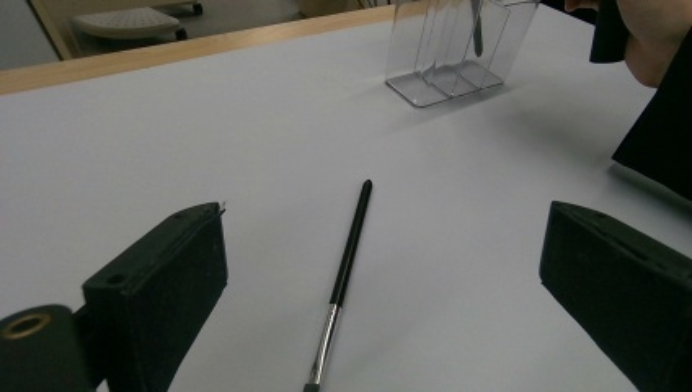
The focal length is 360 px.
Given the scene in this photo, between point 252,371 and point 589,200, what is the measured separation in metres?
0.264

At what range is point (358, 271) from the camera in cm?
21.2

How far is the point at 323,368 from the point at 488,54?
1.018ft

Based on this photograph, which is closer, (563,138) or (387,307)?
(387,307)

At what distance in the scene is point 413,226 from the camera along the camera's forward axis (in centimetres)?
23.9

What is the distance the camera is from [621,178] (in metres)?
0.289

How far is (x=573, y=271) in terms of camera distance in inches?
3.25

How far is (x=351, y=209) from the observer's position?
0.807ft

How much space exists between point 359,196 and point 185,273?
0.182 metres

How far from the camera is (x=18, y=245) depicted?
0.207 m

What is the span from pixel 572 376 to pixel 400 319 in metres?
0.090

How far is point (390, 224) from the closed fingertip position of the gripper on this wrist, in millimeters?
128

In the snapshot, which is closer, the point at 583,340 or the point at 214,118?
the point at 583,340

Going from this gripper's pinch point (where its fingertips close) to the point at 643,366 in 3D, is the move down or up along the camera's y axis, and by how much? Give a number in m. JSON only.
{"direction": "down", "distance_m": 0.024}

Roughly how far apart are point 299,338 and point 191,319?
4.52 inches

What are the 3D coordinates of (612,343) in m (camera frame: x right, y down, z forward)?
(0.055, 0.030, 0.073)

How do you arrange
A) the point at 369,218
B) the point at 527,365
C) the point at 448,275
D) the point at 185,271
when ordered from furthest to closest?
the point at 369,218 → the point at 448,275 → the point at 527,365 → the point at 185,271

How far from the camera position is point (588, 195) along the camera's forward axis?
27.2 centimetres

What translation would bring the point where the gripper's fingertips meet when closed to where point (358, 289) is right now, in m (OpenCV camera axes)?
(-0.003, 0.046, 0.090)

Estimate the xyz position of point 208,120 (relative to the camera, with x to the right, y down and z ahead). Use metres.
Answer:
(-0.119, -0.065, 0.304)

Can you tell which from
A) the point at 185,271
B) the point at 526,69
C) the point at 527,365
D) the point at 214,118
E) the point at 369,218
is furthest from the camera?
the point at 526,69

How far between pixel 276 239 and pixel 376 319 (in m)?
0.079

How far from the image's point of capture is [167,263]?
6.8 centimetres

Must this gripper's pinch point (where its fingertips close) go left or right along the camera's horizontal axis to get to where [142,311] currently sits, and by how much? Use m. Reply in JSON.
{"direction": "left", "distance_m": 0.045}

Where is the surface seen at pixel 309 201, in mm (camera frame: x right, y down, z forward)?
(-26, 4, 248)

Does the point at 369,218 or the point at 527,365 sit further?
the point at 369,218

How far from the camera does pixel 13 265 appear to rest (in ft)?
0.650
